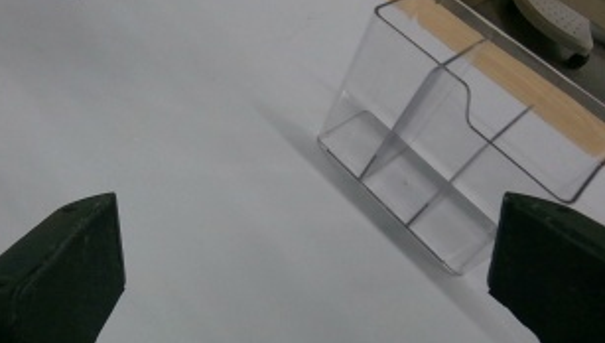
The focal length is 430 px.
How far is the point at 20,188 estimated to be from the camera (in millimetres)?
215

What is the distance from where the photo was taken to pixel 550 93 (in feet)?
0.765

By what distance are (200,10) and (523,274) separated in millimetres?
322

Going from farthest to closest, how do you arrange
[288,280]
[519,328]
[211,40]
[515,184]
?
1. [211,40]
2. [519,328]
3. [288,280]
4. [515,184]

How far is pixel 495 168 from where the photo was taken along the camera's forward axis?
20.9 cm

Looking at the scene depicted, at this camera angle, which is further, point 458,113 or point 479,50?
point 479,50

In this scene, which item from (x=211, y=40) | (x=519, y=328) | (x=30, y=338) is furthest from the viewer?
(x=211, y=40)

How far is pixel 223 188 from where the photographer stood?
25.1 cm

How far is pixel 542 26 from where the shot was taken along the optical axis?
1576mm

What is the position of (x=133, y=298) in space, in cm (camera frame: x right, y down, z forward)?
(-8.3, 6.2, 20.0)

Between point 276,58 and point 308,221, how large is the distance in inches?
5.69

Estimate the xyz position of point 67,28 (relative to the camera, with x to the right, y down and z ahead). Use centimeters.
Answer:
(-16.7, -10.2, 29.3)

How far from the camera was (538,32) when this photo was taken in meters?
1.725

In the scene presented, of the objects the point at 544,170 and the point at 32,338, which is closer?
the point at 32,338

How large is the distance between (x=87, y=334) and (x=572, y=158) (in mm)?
243

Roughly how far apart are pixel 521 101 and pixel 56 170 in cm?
25.8

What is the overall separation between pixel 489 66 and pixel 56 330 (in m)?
0.245

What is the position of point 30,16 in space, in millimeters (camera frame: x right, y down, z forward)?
(-193, -110, 290)

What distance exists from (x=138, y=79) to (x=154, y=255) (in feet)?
0.426

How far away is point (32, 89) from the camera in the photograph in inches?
10.01

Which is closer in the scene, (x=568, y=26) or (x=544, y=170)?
(x=544, y=170)

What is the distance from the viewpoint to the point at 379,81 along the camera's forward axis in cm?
23.3

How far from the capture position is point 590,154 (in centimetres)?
22.9
